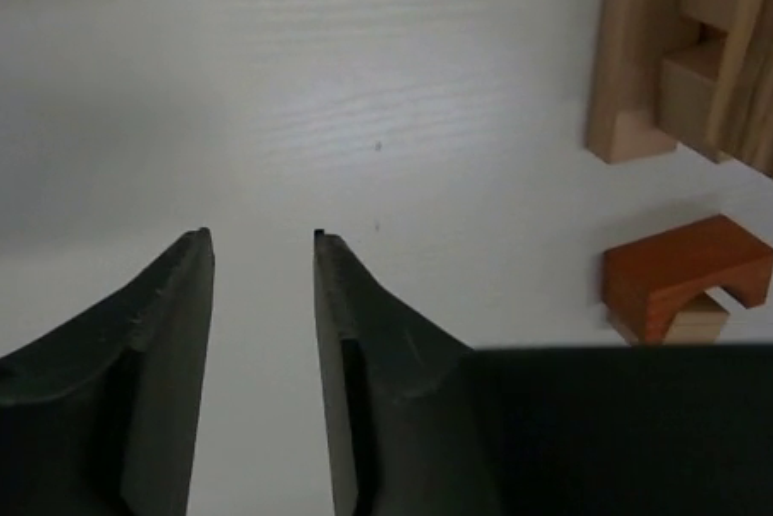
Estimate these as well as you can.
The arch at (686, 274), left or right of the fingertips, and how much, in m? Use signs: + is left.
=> -0.169
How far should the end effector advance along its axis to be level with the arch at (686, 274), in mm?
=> 56
